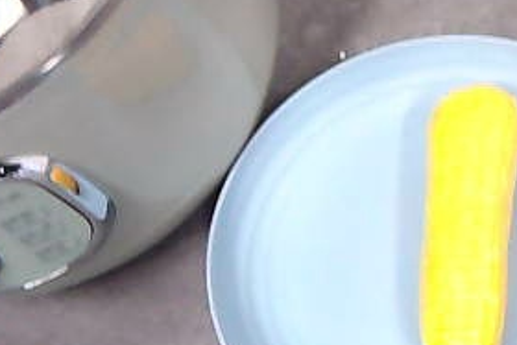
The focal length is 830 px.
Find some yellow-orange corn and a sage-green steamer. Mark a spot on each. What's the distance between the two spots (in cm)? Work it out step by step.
Yellow-orange corn: pixel (471, 235), depth ≈ 32.8 cm
Sage-green steamer: pixel (167, 59), depth ≈ 31.8 cm
Gap across the image ≈ 13.5 cm
Depth gap = 32.8 − 31.8 = 1.0 cm
Total distance = √(gap across the image² + depth gap²) = √(13.5² + 1.0²) = 13.5 cm
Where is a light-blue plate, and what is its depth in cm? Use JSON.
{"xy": [307, 283], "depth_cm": 37.1}
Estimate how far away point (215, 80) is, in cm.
34.7
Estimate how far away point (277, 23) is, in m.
0.41
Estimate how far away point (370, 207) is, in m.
0.38
